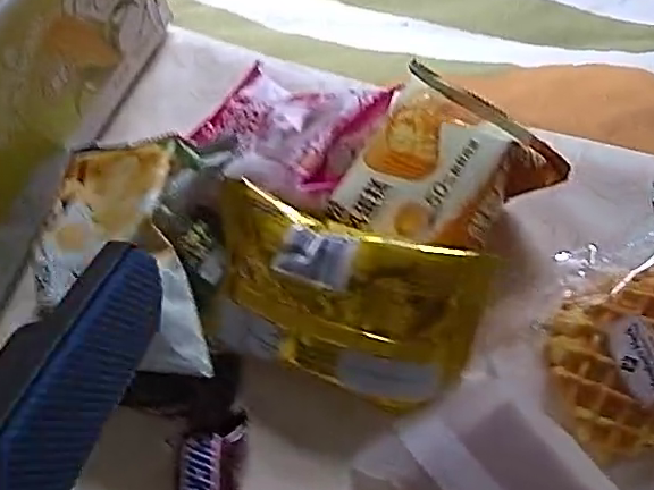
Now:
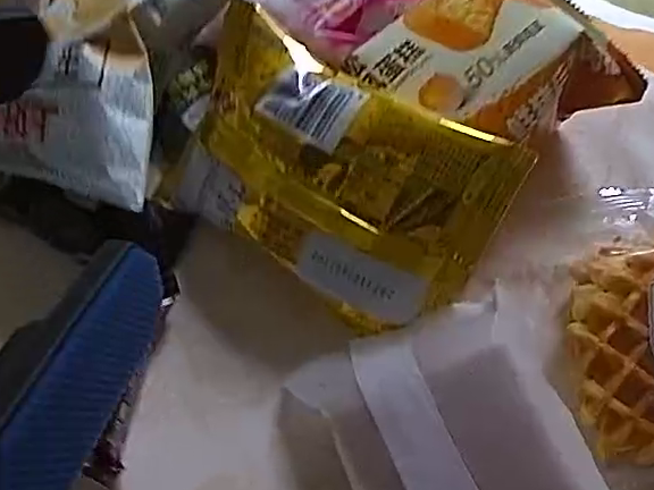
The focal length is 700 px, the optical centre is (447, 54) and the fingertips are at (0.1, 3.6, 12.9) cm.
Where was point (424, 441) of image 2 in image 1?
[471, 483]
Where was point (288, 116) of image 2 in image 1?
[302, 271]
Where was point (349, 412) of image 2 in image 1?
[410, 475]
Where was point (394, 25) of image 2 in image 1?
[357, 164]
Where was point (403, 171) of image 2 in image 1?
[402, 293]
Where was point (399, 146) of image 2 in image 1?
[393, 275]
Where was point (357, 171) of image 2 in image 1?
[367, 301]
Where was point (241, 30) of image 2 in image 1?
[238, 203]
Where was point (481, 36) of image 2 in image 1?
[431, 163]
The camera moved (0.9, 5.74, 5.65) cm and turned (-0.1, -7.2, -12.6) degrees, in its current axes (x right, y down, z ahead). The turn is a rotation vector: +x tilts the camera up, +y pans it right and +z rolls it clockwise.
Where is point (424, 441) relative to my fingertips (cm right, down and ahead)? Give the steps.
In image 1: (471, 483)
Lens distortion: too large to triangulate
Depth ≈ 17.7 cm
Right of the camera ≈ -0.7 cm
Down from the camera ≈ 11.0 cm
From the fingertips = (right, down, depth) - fingertips = (-0.7, 11.0, 17.7) - (0.1, 3.6, 12.9) = (-0.8, 7.4, 4.8) cm
Would the fingertips close on that exact spot? no
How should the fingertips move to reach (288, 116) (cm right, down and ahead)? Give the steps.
In image 1: (302, 271)
Lens distortion: too large to triangulate
Depth ≈ 22.8 cm
Right of the camera = (x - centre x) * depth / focal length = (288 - 447) * 22.8 / 700 = -5.2 cm
Down from the camera = (y - centre y) * depth / focal length = (116 - 54) * 22.8 / 700 = 2.0 cm
From the fingertips = (right, down, depth) - fingertips = (-5.2, 2.0, 22.8) - (0.1, 3.6, 12.9) = (-5.3, -1.6, 9.9) cm
Would the fingertips close on that exact spot? no
